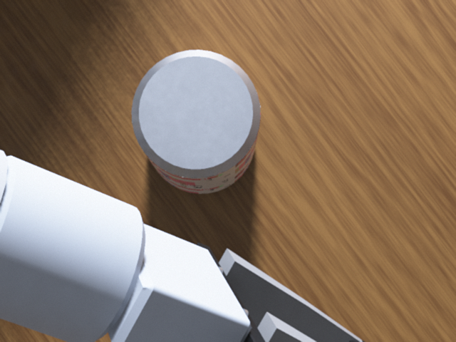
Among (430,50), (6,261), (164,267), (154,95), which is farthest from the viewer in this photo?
(430,50)

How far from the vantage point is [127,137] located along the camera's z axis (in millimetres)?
696

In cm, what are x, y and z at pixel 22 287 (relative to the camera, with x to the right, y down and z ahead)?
(-6.5, 3.7, 36.0)

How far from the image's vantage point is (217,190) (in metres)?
0.68

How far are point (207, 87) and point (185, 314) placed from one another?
0.22m

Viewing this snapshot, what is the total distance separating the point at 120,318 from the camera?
375 millimetres

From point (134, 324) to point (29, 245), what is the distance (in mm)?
44

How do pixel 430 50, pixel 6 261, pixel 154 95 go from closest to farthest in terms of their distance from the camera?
pixel 6 261
pixel 154 95
pixel 430 50

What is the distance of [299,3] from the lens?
2.308 feet

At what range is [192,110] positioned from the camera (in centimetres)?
57.4

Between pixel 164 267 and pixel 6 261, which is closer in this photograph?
pixel 6 261

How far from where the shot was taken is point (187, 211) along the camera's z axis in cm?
69.2

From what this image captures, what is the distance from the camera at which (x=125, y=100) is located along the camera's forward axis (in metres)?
0.70

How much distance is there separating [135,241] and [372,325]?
0.34 meters

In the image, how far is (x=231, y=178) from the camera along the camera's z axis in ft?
2.11

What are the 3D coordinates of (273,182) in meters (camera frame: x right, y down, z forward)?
(0.028, 0.007, 0.693)

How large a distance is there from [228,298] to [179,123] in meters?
0.19

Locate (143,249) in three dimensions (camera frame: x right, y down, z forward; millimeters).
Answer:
(-28, 26, 379)

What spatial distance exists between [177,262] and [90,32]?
330 millimetres

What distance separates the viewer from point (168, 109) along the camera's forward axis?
574 millimetres

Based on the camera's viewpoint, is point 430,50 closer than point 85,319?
No

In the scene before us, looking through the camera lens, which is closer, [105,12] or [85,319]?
[85,319]

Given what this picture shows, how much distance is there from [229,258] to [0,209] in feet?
0.36
